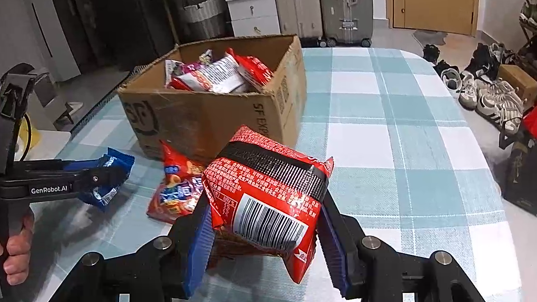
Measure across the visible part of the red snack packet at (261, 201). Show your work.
Real span: about 5.0 cm
Endpoints: (202, 179), (316, 221)
Apparent span = sqrt((316 - 202)^2 + (221 - 179)^2) = 121 px
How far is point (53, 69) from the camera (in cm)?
223.0
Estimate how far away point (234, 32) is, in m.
1.755
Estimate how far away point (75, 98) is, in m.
1.903
